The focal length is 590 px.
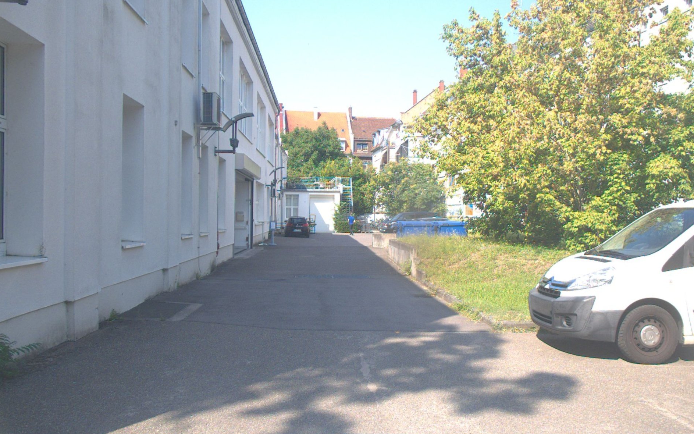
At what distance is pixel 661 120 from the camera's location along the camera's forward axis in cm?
1594

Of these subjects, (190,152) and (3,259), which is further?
(190,152)

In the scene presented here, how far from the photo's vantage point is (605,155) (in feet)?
54.6

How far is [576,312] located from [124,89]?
7.07 meters

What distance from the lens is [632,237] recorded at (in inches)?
313

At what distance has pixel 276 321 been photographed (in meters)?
8.83

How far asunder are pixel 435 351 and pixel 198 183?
9.30 metres

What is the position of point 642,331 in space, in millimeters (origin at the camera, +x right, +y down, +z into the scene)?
(3329, 1230, 6669)

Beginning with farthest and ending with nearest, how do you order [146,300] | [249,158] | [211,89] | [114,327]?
[249,158], [211,89], [146,300], [114,327]

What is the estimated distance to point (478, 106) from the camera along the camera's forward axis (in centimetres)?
1727

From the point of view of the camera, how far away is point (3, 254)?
21.0 ft

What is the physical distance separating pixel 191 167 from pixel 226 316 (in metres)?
5.82

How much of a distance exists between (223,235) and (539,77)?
1100 cm

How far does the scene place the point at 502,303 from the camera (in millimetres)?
9928

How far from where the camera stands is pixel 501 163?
14327 millimetres

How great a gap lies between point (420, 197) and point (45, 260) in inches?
2219

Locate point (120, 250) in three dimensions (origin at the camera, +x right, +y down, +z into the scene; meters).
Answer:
(-3.43, 0.48, 9.05)

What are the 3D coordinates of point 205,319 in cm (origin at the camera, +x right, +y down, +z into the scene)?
(-212, 146, 893)

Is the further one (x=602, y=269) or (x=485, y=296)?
(x=485, y=296)

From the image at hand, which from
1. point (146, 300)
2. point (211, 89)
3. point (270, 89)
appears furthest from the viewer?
point (270, 89)

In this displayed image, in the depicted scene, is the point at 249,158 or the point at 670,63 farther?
the point at 249,158

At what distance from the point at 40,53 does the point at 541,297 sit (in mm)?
6560

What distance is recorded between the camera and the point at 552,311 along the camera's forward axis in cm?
730
